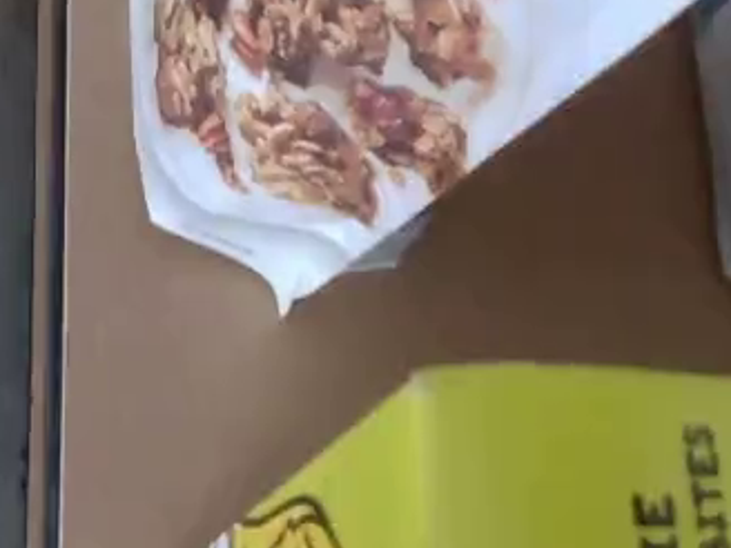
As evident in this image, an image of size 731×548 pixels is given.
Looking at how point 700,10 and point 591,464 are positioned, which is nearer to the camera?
point 591,464

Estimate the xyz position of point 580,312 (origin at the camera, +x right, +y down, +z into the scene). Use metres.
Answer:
(0.048, 0.009, 0.303)

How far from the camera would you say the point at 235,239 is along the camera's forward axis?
0.894 feet

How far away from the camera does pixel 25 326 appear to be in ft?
3.308

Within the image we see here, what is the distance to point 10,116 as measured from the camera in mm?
1071

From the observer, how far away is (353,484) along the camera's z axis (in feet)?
0.444

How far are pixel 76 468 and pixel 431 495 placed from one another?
0.159 metres

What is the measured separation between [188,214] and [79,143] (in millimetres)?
34

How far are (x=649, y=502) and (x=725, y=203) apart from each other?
0.201 m

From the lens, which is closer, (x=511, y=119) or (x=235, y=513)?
(x=511, y=119)

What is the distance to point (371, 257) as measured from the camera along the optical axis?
287 millimetres

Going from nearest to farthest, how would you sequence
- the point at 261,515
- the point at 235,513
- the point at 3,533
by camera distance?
the point at 261,515
the point at 235,513
the point at 3,533

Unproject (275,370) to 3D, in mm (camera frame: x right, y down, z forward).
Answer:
(-19, 20, 279)

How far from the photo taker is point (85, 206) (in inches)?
11.11

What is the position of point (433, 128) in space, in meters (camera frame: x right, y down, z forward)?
(0.010, -0.022, 0.210)

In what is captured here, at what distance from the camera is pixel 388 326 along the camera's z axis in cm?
28.9

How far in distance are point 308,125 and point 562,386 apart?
117 mm

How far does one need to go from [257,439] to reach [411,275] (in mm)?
52

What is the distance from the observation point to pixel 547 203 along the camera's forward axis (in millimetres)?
311

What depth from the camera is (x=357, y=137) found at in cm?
22.4

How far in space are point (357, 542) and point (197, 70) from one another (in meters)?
0.135

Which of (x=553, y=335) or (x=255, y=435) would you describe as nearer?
(x=255, y=435)

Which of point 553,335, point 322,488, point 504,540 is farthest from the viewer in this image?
point 553,335
